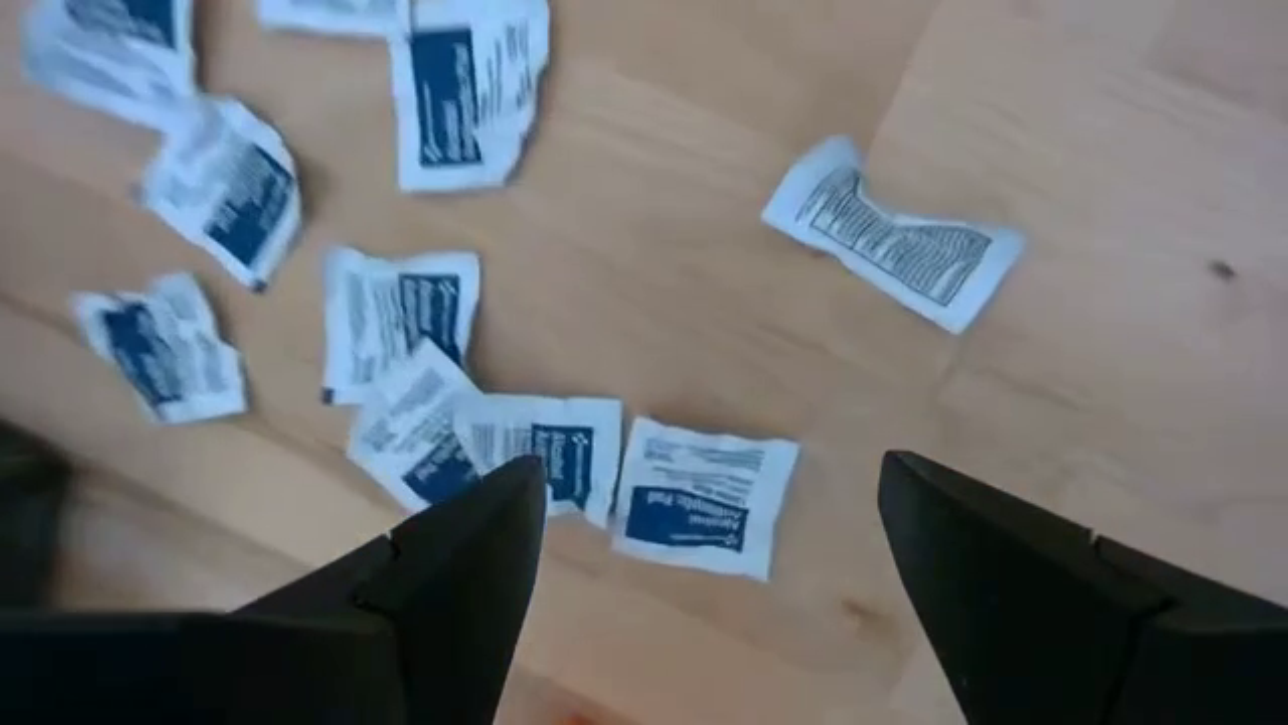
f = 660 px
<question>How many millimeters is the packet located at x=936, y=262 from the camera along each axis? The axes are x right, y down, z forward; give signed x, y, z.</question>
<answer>(76, -27, 171)</answer>
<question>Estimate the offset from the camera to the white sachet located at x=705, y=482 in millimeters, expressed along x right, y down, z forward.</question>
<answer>(18, 34, 195)</answer>
